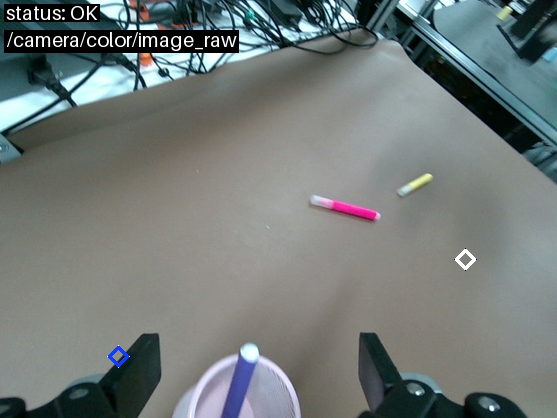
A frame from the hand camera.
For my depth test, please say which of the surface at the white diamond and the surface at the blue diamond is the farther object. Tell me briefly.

The surface at the white diamond is more distant.

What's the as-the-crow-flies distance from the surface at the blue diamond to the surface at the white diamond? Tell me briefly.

That's roughly 60.6 cm.

